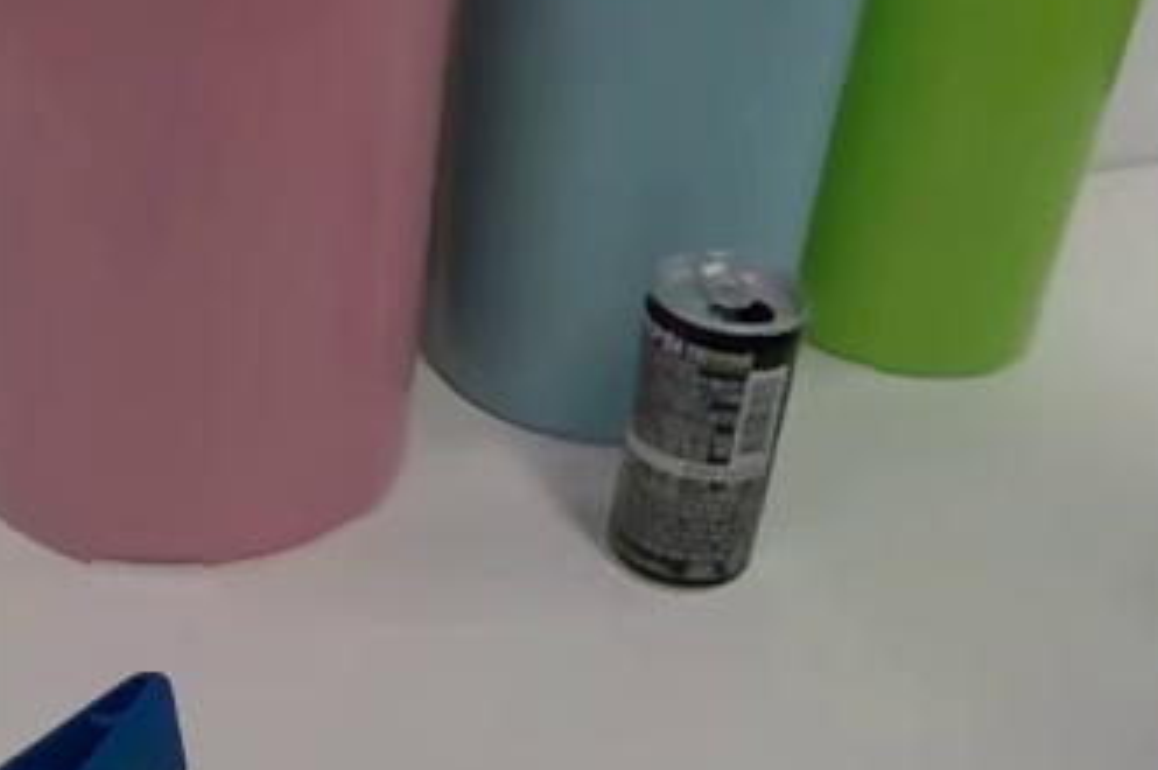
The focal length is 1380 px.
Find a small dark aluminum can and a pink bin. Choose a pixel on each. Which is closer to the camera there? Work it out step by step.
Small dark aluminum can: at (701, 425), depth ≈ 43.6 cm
Pink bin: at (169, 145), depth ≈ 37.0 cm
Compare the depths: 37.0 < 43.6
Answer: pink bin
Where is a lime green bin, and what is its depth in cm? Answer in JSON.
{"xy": [981, 89], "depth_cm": 56.4}
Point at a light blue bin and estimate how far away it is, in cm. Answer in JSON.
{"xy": [645, 106], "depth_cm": 47.5}
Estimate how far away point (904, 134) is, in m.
0.576
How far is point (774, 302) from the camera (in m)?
0.447
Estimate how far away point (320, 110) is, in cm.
38.3
